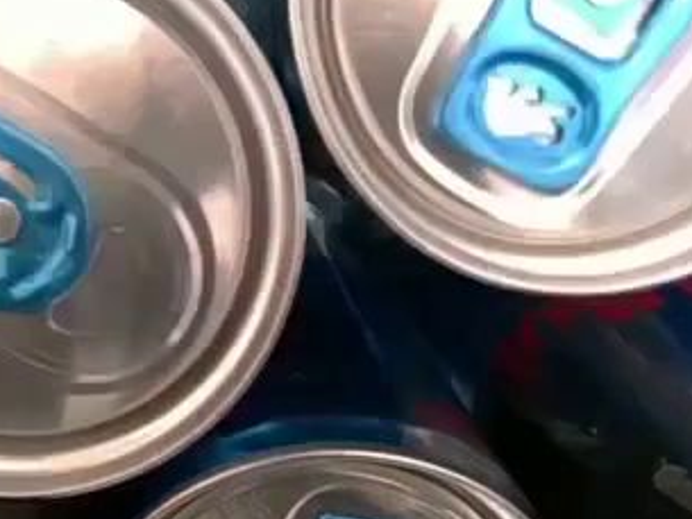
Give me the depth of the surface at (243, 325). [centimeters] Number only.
6.3
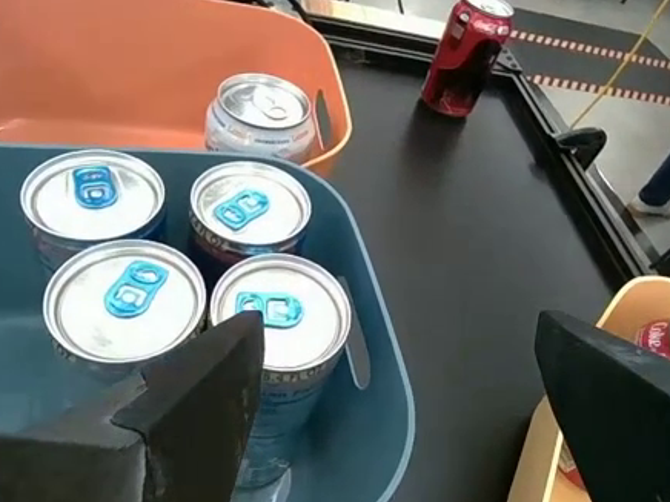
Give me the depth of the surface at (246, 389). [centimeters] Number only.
9.5
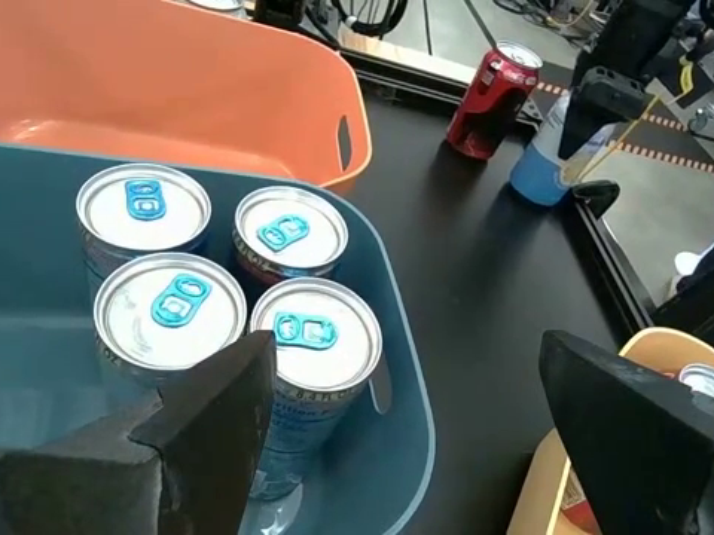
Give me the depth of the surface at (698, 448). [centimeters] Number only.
6.1
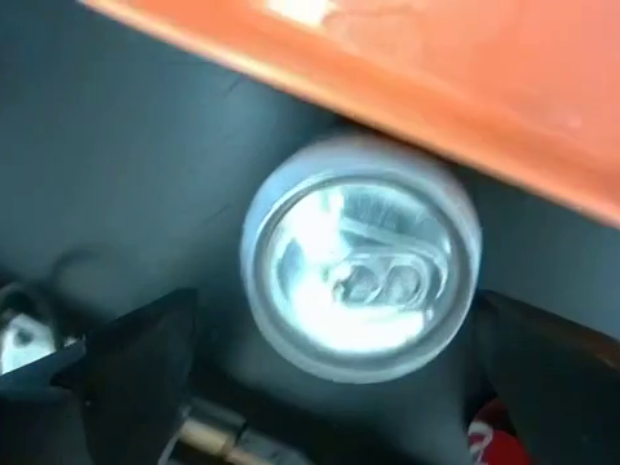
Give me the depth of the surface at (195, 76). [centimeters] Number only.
20.1
